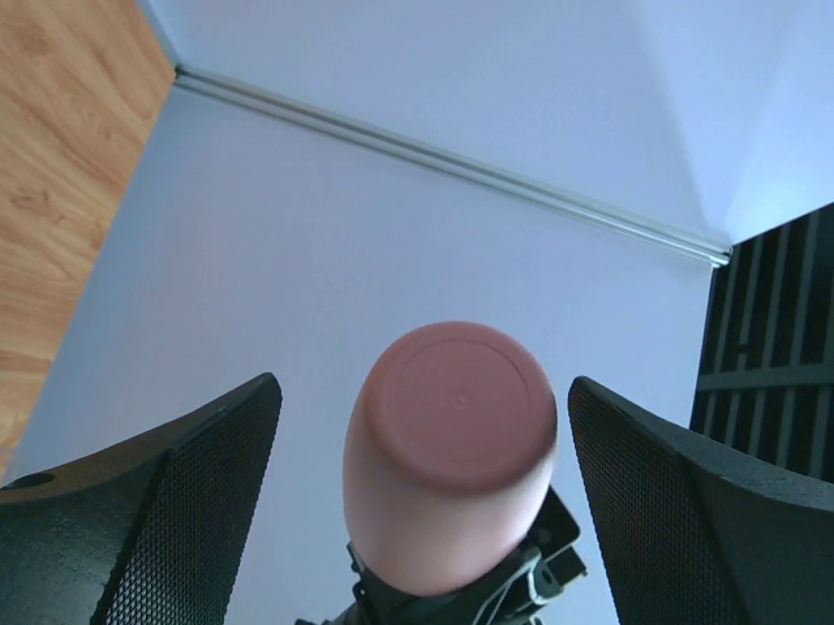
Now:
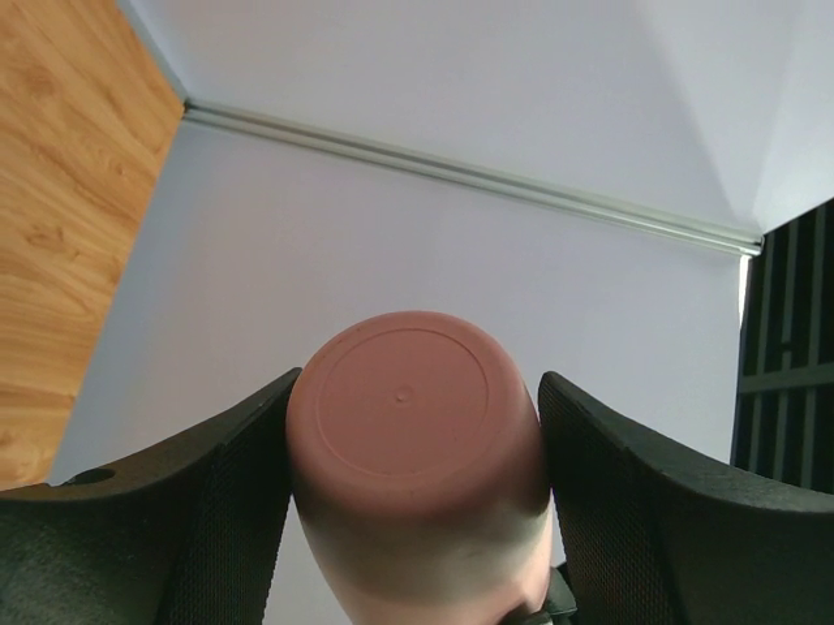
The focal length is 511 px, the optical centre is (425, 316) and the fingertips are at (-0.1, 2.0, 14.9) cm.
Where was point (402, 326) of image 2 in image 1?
[454, 336]
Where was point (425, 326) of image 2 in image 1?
[473, 337]
